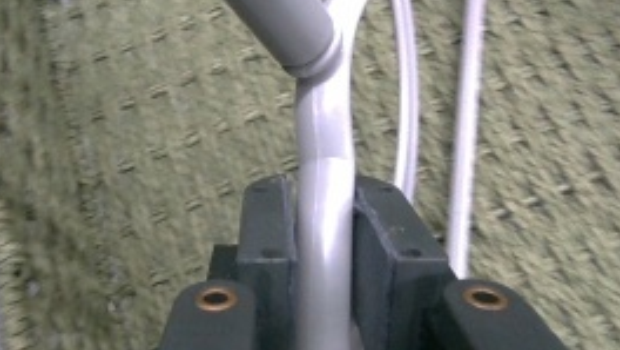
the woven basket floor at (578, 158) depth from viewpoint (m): 0.191
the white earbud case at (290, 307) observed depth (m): White earbud case not found
